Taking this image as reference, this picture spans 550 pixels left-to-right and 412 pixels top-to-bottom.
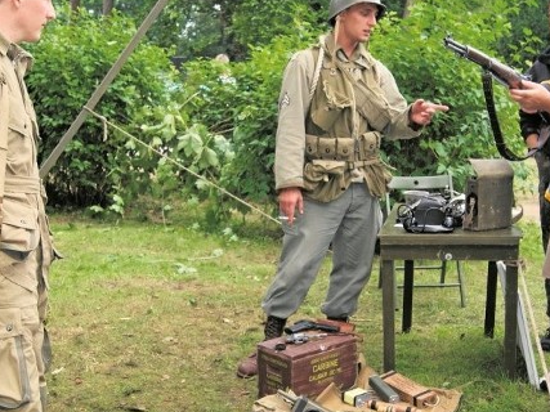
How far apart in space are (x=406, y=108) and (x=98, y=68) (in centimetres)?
692

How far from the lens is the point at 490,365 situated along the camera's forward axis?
6.26 metres

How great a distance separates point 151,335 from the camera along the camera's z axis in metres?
7.11

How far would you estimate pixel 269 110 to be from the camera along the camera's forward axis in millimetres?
10545

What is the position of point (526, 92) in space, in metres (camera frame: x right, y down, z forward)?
(1.25, -0.56, 4.47)

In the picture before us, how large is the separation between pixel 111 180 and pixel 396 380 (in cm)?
759

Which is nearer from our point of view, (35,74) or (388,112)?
(388,112)

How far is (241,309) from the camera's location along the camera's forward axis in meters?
7.92

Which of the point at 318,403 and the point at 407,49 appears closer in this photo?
the point at 318,403

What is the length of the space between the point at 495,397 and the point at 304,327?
1.31m

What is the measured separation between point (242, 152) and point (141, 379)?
505cm

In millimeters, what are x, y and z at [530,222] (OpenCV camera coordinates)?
(3521, 225, 12336)

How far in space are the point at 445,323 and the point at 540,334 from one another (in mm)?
832

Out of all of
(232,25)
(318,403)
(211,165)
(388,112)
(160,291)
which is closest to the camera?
(318,403)

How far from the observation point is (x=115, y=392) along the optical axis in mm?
5877

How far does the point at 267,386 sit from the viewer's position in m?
5.48

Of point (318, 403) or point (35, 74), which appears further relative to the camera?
point (35, 74)

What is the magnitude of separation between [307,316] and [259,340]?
2.45ft

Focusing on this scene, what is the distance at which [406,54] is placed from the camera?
9.83m

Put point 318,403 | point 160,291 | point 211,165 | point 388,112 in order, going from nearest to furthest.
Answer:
point 318,403, point 388,112, point 160,291, point 211,165

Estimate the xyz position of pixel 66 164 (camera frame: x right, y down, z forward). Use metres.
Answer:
(-2.87, -0.57, 12.37)

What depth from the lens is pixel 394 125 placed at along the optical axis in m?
6.36

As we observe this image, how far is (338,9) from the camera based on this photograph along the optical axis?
5.97 metres
